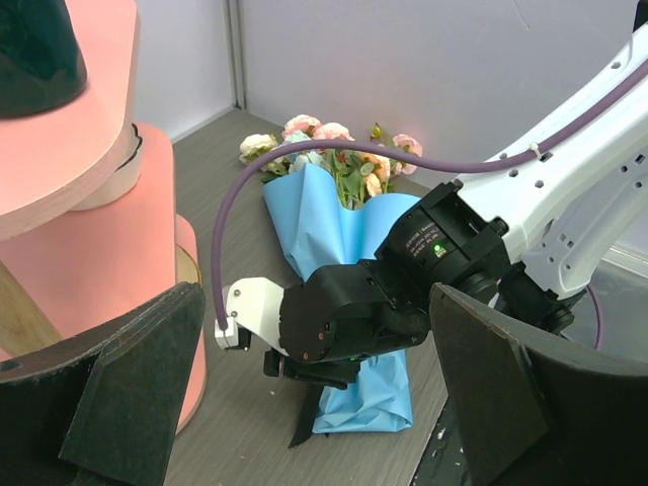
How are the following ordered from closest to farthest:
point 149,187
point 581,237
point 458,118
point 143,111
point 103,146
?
point 103,146
point 581,237
point 149,187
point 458,118
point 143,111

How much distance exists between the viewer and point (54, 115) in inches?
9.80

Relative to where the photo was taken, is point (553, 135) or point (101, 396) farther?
point (553, 135)

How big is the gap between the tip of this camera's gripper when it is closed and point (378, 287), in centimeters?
13.7

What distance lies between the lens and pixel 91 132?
0.785 feet

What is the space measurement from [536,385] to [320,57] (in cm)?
85.3

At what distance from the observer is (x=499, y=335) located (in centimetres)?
9.4

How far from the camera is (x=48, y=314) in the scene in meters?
0.336

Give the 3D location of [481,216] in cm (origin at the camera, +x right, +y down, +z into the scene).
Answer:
(10.6, -2.0, 27.0)

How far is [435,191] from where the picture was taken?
0.956ft

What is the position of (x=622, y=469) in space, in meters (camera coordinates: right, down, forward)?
(0.045, 0.034, 0.060)

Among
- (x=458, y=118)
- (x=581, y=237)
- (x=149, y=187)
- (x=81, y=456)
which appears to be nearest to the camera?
(x=81, y=456)

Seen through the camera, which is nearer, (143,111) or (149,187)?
(149,187)

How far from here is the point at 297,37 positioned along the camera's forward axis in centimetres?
82.4

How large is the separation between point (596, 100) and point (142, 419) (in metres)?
0.313

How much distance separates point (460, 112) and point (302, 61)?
35.6 centimetres

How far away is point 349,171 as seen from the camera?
0.728m

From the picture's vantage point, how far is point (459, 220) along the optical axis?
0.920 ft

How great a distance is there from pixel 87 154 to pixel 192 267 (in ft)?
1.155

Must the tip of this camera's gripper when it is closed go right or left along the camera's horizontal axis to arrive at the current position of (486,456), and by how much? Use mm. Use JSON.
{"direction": "right", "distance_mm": 45}

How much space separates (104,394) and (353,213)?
53.8 centimetres

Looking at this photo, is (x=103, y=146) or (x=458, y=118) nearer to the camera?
(x=103, y=146)

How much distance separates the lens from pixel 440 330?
0.458 ft

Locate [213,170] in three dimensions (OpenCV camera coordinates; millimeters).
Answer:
(-224, -149, 794)

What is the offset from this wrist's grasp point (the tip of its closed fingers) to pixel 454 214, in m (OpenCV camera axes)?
(0.095, -0.040, 0.134)

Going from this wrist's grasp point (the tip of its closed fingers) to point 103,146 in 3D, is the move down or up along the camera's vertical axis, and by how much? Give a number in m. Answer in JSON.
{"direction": "up", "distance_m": 0.076}

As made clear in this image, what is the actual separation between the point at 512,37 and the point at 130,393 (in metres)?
0.720
